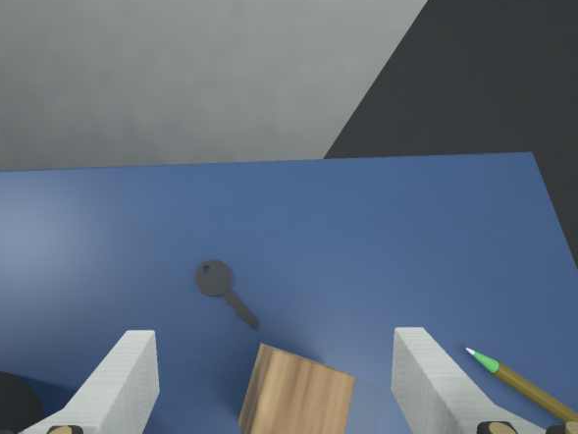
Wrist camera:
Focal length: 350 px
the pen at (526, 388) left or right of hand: right
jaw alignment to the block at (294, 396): right by 0.9 cm / down by 3.2 cm
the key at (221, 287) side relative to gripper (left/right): left
